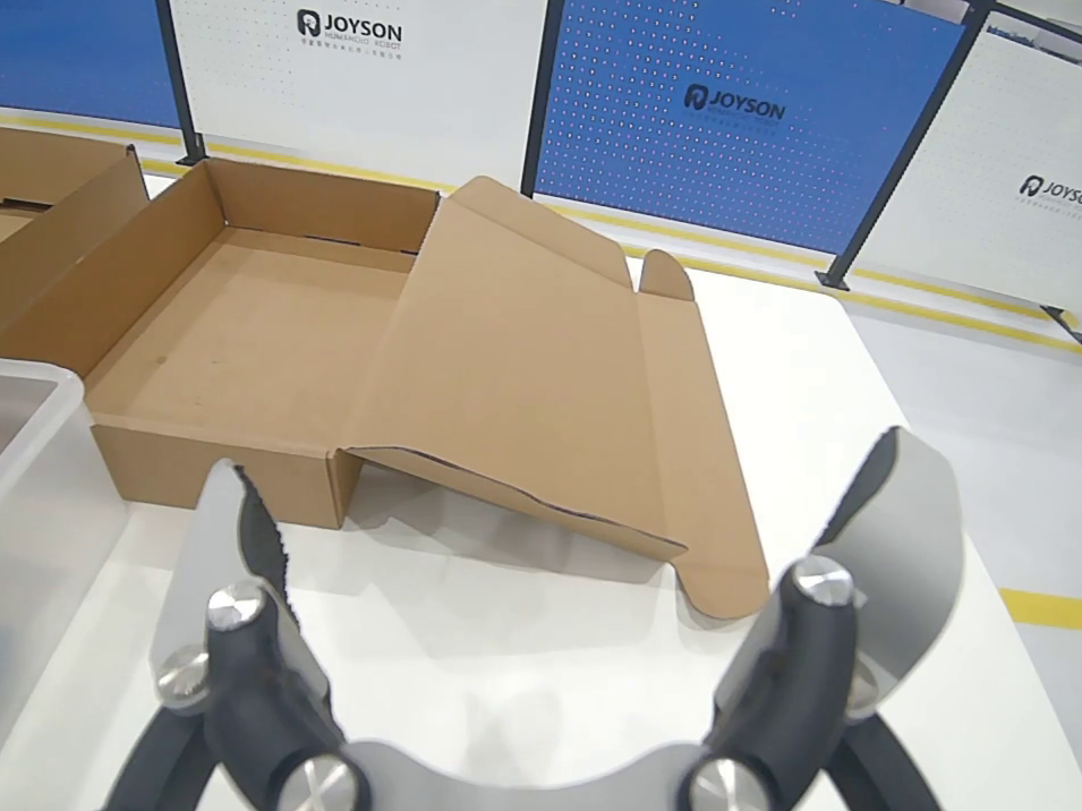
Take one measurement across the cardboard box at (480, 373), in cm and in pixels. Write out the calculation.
Physical size ~ 48.0 cm
Edges: (51, 286), (726, 423)
Size in pixels = sqrt((726 - 51)**2 + (423 - 286)**2) = 689 px
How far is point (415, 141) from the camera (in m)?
2.276
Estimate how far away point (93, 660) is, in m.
0.248
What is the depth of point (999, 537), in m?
1.493
